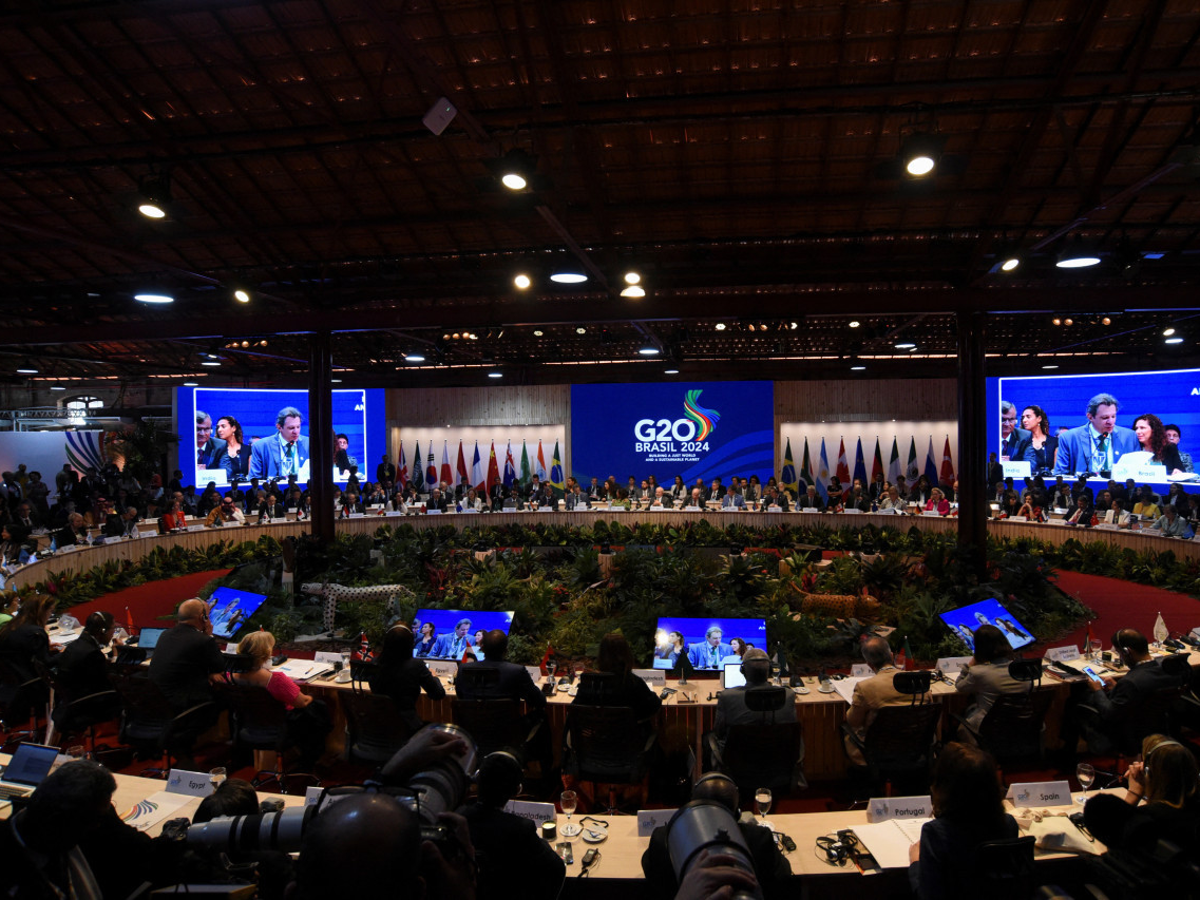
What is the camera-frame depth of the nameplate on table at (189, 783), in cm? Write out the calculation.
Opposite edges: (166, 781), (214, 788)
True size across the line of sight ≈ 23.7 cm
Size in the image = √((214 − 166)² + (788 − 781)²) = 49 px
Focal length ≈ 670 px
Depth = focal length × true size / size in the image = 670 × 23.7 / 49 = 324.1 cm
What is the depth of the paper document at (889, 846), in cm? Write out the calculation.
Opposite edges: (849, 827), (931, 820)
True size across the line of sight ≈ 34.6 cm
Size in the image = √((931 − 849)² + (827 − 820)²) = 82 px
Depth = focal length × true size / size in the image = 670 × 34.6 / 82 = 282.7 cm
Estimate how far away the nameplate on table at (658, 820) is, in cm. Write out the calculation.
Opposite edges: (637, 812), (678, 810)
True size across the line of sight ≈ 17.7 cm
Size in the image = √((678 − 637)² + (812 − 810)²) = 41 px
Depth = focal length × true size / size in the image = 670 × 17.7 / 41 = 289.2 cm
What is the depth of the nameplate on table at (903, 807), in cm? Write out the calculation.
Opposite edges: (867, 810), (932, 807)
True size across the line of sight ≈ 29.6 cm
Size in the image = √((932 − 867)² + (810 − 807)²) = 65 px
Depth = focal length × true size / size in the image = 670 × 29.6 / 65 = 305.1 cm
